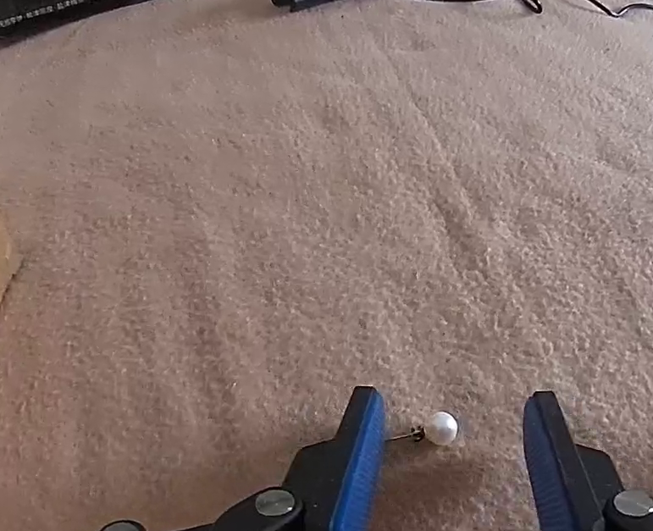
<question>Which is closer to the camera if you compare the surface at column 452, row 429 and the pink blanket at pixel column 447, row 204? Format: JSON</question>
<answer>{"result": "surface at column 452, row 429"}</answer>
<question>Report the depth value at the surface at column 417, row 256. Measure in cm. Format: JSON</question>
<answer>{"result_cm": 16.4}</answer>
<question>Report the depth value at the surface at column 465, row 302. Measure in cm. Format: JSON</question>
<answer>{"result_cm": 15.1}</answer>
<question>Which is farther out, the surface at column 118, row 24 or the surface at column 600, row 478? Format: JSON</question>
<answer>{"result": "surface at column 118, row 24"}</answer>
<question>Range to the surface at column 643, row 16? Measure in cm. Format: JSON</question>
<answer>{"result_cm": 30.0}</answer>
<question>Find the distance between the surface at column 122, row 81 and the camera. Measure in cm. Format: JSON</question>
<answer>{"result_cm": 24.7}</answer>
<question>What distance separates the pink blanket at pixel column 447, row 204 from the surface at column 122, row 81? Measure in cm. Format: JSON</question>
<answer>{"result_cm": 18.2}</answer>
